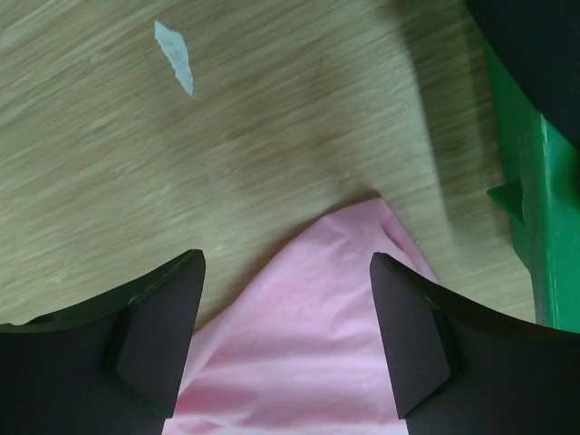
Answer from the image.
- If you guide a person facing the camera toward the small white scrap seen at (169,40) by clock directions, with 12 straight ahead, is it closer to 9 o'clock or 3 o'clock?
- 3 o'clock
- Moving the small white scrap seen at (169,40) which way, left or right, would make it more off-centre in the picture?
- Left
